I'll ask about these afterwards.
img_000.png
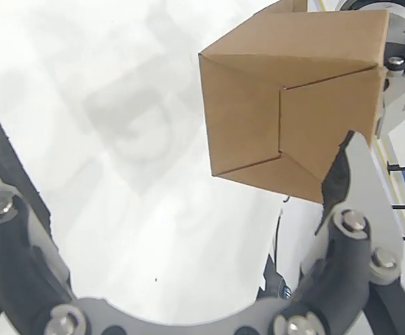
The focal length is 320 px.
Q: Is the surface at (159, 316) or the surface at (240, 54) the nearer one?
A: the surface at (240, 54)
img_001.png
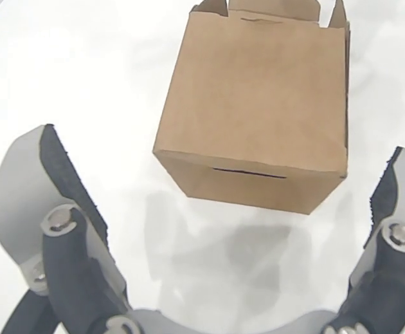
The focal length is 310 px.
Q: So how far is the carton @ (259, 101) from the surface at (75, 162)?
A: around 0.152 meters
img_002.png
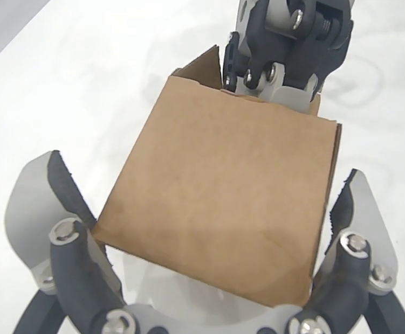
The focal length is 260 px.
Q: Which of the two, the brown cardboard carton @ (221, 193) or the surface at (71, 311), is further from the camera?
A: the brown cardboard carton @ (221, 193)
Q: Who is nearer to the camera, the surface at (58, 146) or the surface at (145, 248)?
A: the surface at (145, 248)
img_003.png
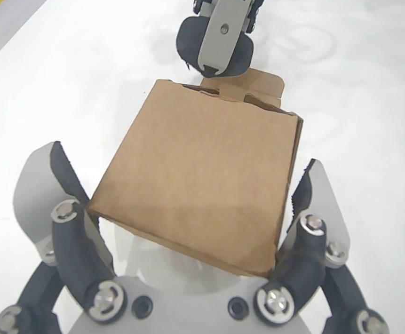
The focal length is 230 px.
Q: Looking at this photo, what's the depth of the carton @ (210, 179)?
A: around 0.097 meters
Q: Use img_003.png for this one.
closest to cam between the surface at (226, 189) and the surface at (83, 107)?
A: the surface at (226, 189)
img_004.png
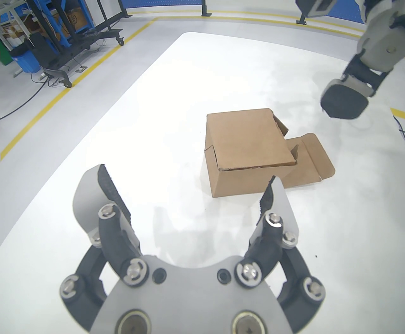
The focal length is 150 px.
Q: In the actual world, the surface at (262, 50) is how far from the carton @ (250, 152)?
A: around 0.439 meters
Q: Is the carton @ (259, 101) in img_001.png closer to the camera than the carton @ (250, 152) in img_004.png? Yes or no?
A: yes
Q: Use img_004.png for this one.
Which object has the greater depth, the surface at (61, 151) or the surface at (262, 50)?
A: the surface at (61, 151)
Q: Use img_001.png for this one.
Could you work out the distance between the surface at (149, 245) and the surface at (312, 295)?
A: around 0.100 meters
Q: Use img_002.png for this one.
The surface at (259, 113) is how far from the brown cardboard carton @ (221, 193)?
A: around 0.040 meters
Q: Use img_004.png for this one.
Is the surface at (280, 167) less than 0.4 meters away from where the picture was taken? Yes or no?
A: yes
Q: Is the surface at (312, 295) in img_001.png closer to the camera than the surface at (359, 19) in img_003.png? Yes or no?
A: yes
